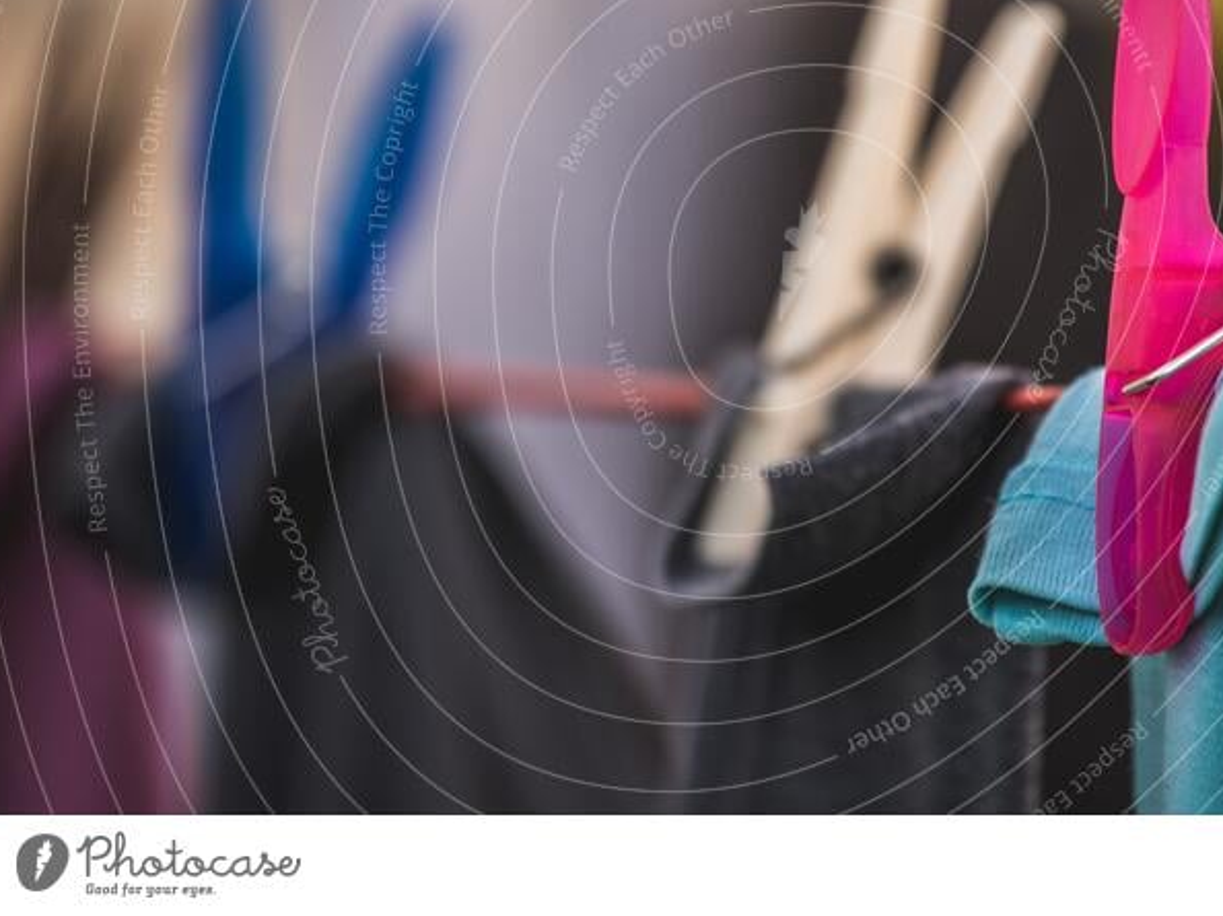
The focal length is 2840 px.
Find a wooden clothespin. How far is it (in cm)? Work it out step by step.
Pixel: (882, 227)
Opposite edges: (729, 565), (1018, 5)
Size in the image = sqrt((1018 - 729)^2 + (565 - 5)^2) = 630 px
Physical size ≈ 7.5 cm
Distance = focal length * physical size / size in the image = 2840 * 7.5 / 630 = 33.8 cm
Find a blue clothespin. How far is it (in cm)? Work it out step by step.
Pixel: (241, 252)
Opposite edges: (176, 569), (418, 25)
Size in the image = sqrt((418 - 176)^2 + (569 - 25)^2) = 595 px
Physical size ≈ 7.0 cm
Distance = focal length * physical size / size in the image = 2840 * 7.0 / 595 = 33.4 cm
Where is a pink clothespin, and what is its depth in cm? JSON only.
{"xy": [1203, 266], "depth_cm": 29.0}
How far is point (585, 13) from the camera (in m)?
0.340
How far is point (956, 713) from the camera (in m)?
0.324
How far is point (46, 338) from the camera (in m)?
0.331
